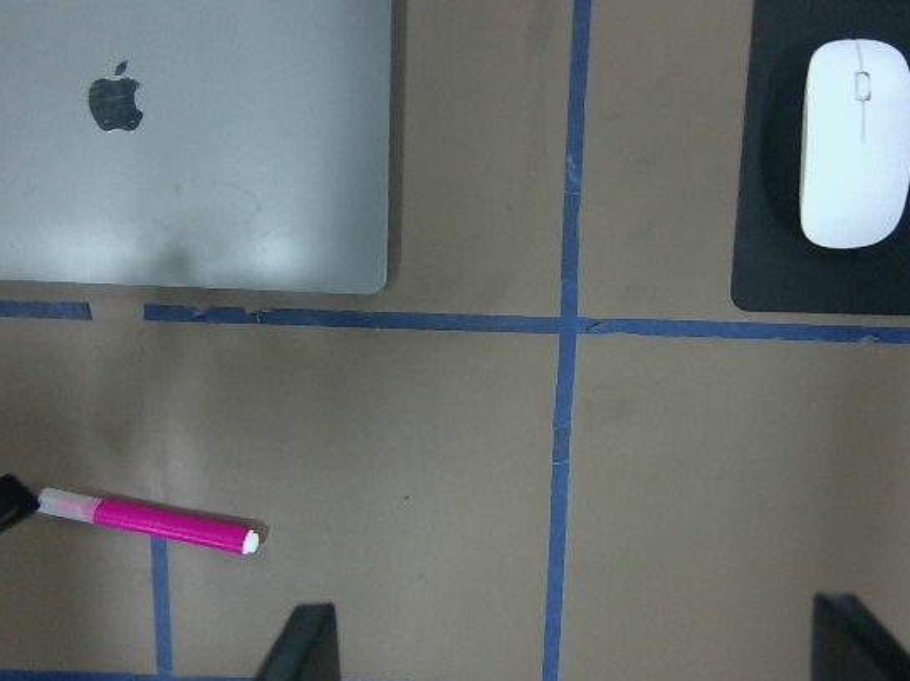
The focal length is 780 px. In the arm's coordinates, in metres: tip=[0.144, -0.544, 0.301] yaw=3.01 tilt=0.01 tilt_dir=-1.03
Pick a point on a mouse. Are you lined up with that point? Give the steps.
Mouse: at (857, 143)
Where the gripper would land: (538, 381)
Error right in the picture ≈ 0.172 m
Error up in the picture ≈ 0.130 m
Picture right, in the arm's axes = (cos(yaw), sin(yaw)) = (cos(3.01), sin(3.01)) = (-0.991, 0.131)
Picture up, in the arm's axes = (-sin(yaw), cos(yaw)) = (-0.131, -0.991)
Move = error right × picture right + error up × picture up = 0.172 × (-0.991, 0.131) + 0.130 × (-0.131, -0.991) = (-0.187, -0.106) m
Target = tip + move = (0.144, -0.544) + (-0.187, -0.106) = (-0.043, -0.650) m
Length of the move = √((-0.187)² + (-0.106)²) = 0.215 m
Lined up (within 0.02 m)? 0.215 ≥ 0.02, so no
